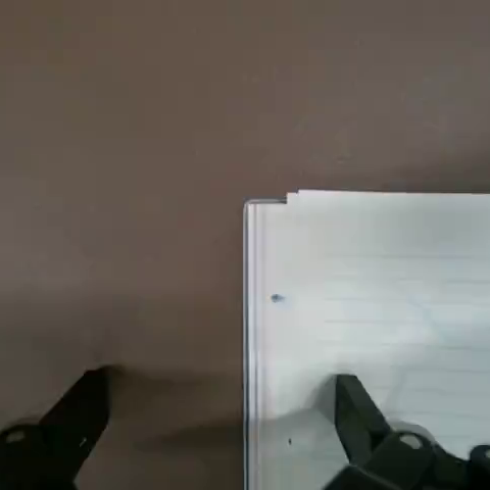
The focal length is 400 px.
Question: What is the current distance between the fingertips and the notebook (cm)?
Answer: approx 8.4 cm

